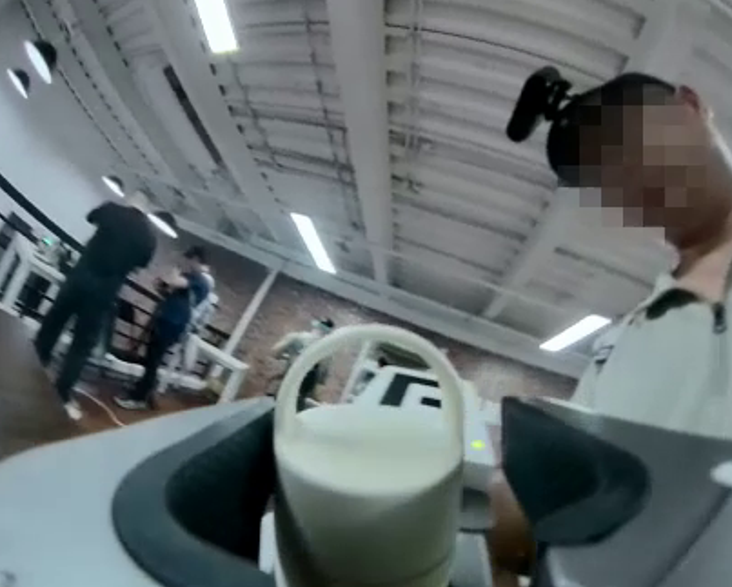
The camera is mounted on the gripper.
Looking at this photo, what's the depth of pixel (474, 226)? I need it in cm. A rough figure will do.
263 cm
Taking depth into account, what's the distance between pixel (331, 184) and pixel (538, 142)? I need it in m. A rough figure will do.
2.23 m
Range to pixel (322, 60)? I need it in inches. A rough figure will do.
65 in
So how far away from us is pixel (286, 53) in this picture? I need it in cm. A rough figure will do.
170 cm
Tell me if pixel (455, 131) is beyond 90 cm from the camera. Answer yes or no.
Yes
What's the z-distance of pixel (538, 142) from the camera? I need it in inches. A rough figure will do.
61 in
